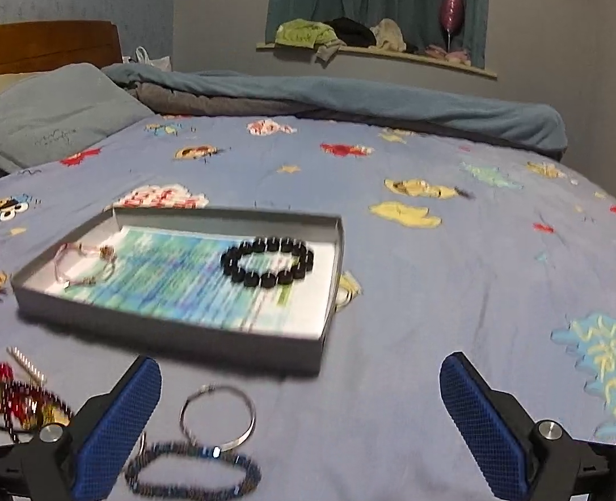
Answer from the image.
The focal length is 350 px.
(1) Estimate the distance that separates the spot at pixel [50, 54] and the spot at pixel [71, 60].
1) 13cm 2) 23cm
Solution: 1)
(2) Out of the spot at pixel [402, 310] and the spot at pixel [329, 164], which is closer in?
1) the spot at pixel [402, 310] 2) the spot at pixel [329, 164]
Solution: 1)
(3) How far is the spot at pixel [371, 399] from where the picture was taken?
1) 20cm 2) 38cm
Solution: 1)
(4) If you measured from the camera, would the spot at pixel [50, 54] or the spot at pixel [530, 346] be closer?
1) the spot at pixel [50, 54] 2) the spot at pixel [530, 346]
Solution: 2)
